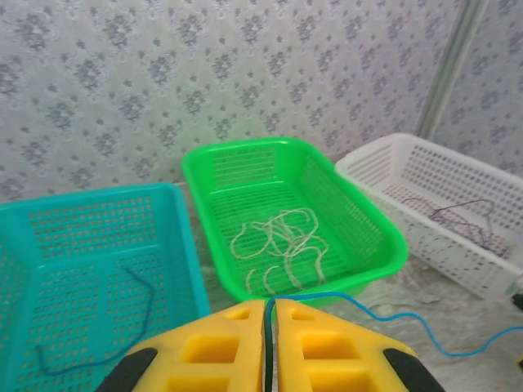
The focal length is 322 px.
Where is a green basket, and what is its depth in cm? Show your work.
Position in the image: (384, 237)
Opposite edges: (202, 228), (378, 209)
Span in the image = √((378 − 202)² + (228 − 209)²) = 177 px
Actual span ≈ 26.5 cm
Distance from the camera = focal length × actual span / span in the image = 322 × 26.5 / 177 = 48.2 cm
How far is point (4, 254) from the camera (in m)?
0.423
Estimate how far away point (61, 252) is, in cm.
48.7
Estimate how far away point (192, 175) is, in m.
0.537
